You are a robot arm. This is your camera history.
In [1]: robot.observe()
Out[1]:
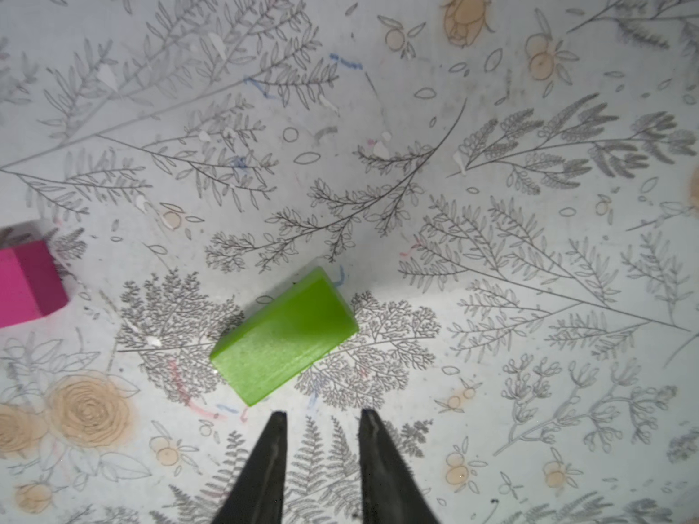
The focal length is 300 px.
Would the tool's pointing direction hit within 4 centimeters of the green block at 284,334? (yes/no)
yes
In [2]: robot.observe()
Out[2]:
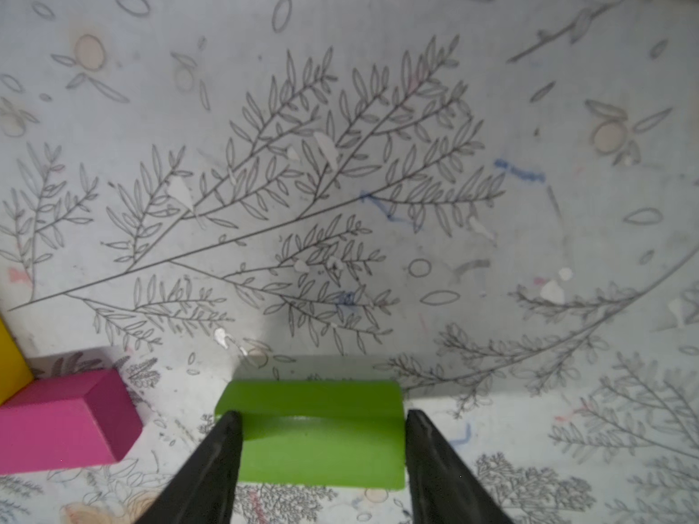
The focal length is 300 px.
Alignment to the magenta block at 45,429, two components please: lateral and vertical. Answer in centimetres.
left 9.9 centimeters, down 1.1 centimeters
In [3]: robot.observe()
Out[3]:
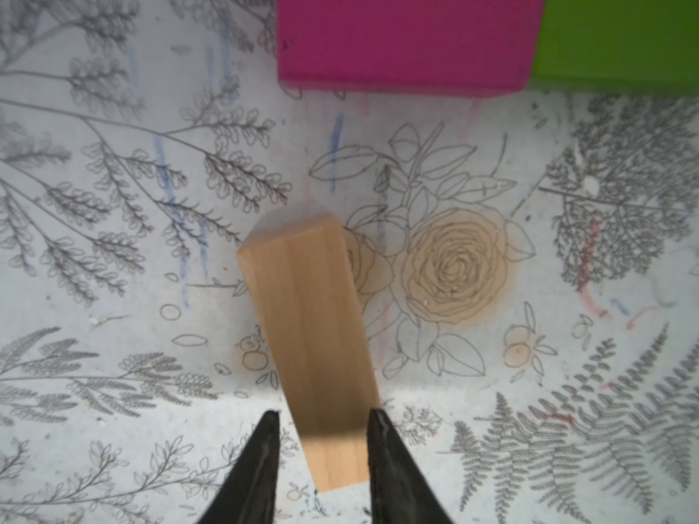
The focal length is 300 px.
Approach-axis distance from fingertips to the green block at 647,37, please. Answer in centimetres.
~2.6 centimeters
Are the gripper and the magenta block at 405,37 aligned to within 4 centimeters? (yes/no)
no
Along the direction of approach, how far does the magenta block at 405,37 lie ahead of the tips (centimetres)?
~2.1 centimeters
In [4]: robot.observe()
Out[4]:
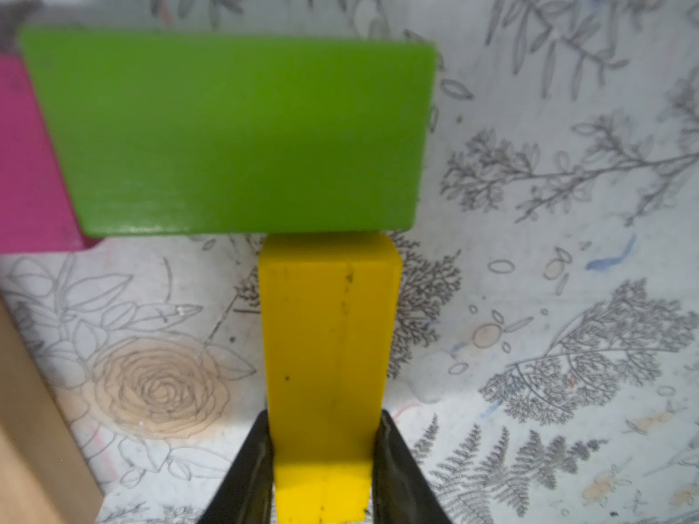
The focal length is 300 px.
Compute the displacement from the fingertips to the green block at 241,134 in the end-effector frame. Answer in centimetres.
left 1.4 centimeters, up 8.2 centimeters, back 0.9 centimeters
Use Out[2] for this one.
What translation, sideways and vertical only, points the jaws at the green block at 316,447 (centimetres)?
left 0.3 centimeters, down 0.6 centimeters
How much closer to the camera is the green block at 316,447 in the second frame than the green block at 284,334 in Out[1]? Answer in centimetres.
3.3 centimeters
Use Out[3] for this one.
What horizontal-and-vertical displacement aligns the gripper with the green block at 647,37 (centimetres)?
right 7.8 centimeters, up 9.9 centimeters
